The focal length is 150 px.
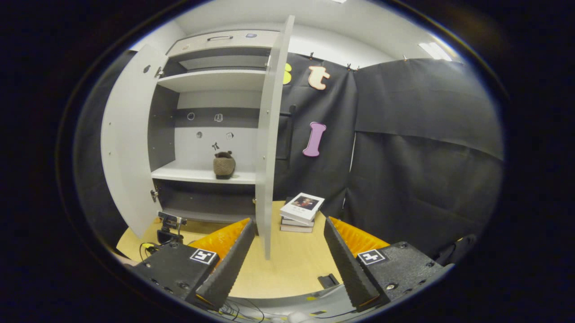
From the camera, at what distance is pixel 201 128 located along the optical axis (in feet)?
2.136

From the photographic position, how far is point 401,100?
66.3cm

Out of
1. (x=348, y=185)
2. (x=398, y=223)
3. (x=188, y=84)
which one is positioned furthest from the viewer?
(x=348, y=185)

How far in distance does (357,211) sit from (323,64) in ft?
4.952

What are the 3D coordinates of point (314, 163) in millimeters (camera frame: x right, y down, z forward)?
(209, -14, 1135)

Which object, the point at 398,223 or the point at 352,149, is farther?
the point at 352,149

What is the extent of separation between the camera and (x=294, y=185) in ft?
3.750

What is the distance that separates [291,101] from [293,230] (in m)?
0.973

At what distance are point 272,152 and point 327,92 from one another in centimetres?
108.6

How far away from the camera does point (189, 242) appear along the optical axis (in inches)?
17.05

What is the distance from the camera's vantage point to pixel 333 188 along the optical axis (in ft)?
4.032

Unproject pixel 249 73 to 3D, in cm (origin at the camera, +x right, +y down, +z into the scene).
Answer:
(-14.4, -37.7, 40.9)

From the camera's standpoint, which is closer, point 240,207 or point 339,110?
point 240,207

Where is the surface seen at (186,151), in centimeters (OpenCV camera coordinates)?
(-56.8, -8.6, 65.2)

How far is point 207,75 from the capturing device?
0.375m

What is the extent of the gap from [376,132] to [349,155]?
0.346 m

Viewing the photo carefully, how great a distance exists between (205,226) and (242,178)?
389mm

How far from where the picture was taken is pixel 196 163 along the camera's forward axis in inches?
25.98

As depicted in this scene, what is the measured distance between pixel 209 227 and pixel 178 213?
0.181 meters

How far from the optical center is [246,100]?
680 millimetres

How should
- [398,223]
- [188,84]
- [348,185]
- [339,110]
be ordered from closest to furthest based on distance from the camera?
[188,84] < [398,223] < [339,110] < [348,185]

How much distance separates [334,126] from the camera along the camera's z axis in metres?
1.090

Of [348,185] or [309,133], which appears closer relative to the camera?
[309,133]
